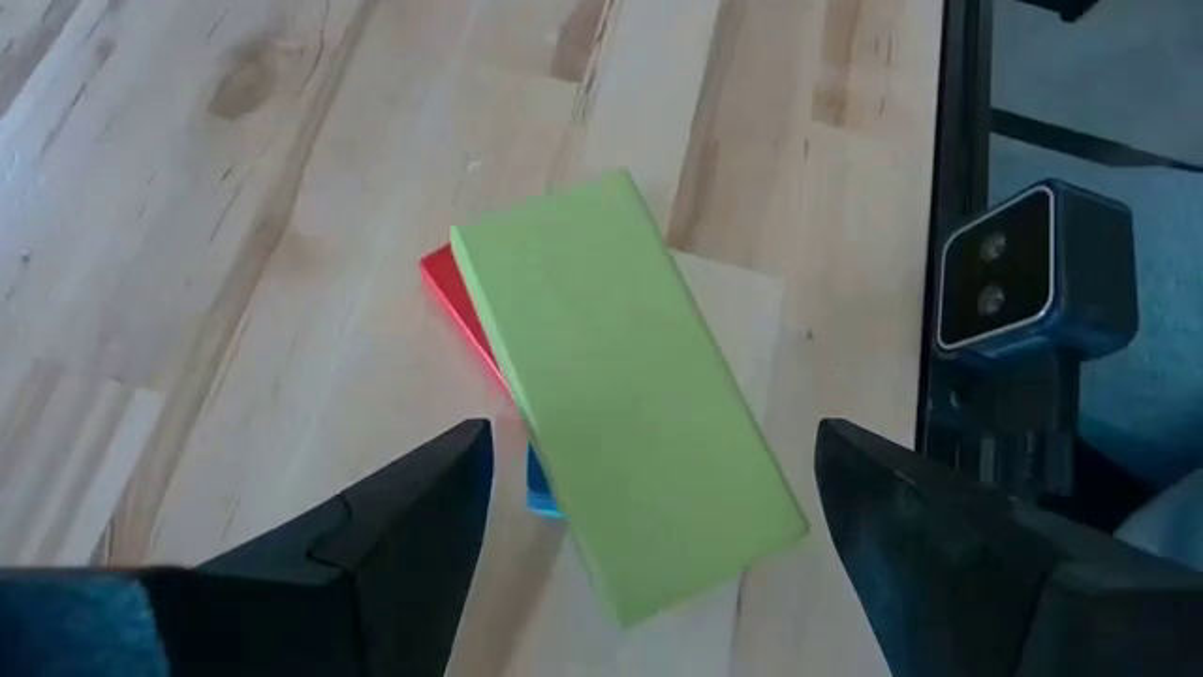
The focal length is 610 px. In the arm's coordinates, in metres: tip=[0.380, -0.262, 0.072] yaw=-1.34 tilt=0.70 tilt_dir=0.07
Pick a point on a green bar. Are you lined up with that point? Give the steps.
Green bar: pixel (626, 392)
Spot straight below the gripper: (661, 449)
Gap right in the image ≈ -0.010 m
Gap up in the image ≈ 0.003 m
Image right, in the arm's axes = (cos(yaw), sin(yaw)) = (cos(-1.34), sin(-1.34)) = (0.229, -0.973)
Image up, in the arm's axes = (-sin(yaw), cos(yaw)) = (0.973, 0.229)
Move = gap right × image right + gap up × image up = -0.010 × (0.229, -0.973) + 0.003 × (0.973, 0.229) = (0.001, 0.010) m
New position = tip + move = (0.380, -0.262) + (0.001, 0.010) = (0.381, -0.252) m
Distance to move = √(0.001² + 0.010²) = 0.010 m
Lined up (within 0.02 m)? 0.010 < 0.02, so yes
